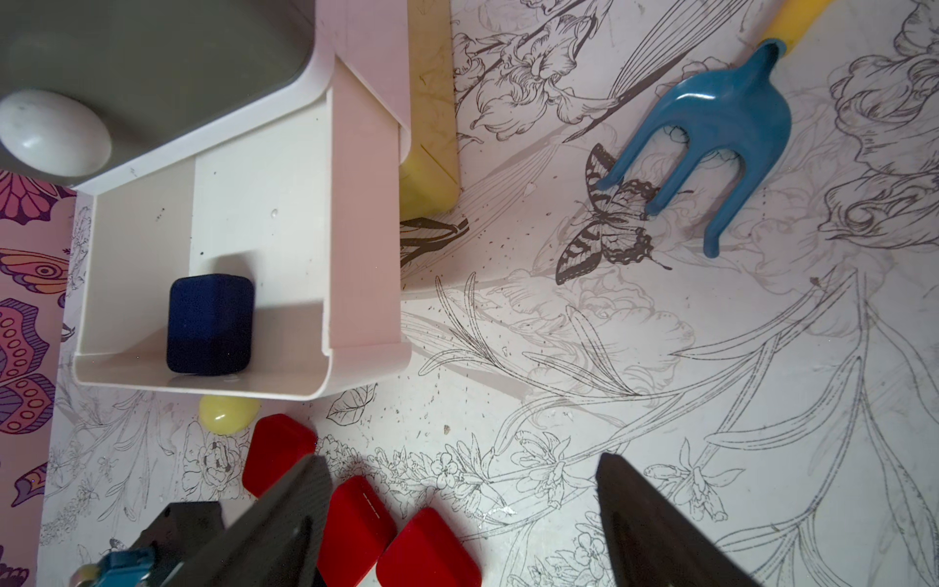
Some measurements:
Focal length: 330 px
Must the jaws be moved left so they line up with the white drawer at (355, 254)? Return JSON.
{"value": true}
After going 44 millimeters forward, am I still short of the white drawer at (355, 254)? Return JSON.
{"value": true}
